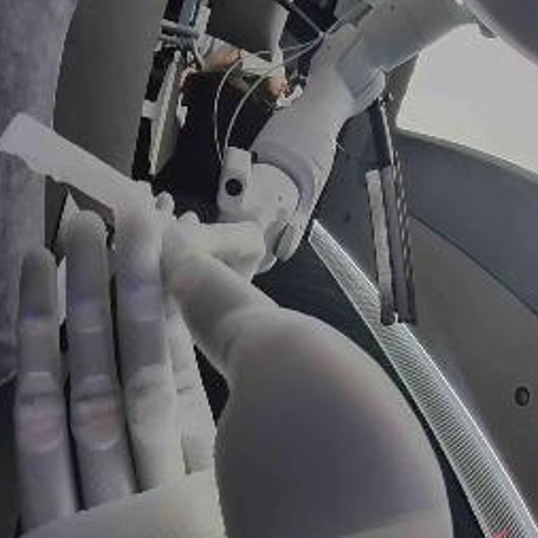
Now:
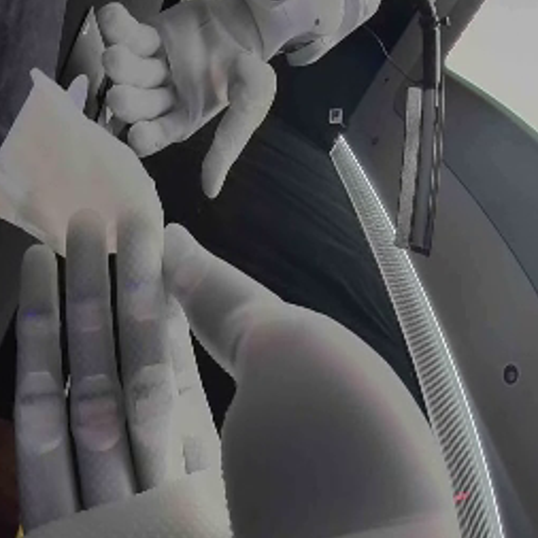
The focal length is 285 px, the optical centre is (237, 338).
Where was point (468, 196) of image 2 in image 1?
[444, 241]
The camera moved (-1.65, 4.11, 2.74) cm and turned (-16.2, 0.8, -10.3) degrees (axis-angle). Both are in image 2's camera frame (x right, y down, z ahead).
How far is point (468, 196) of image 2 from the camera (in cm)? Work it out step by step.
Same point in image 1: (444, 241)
Lens distortion: too large to triangulate
Estimated depth ≈ 130.1 cm
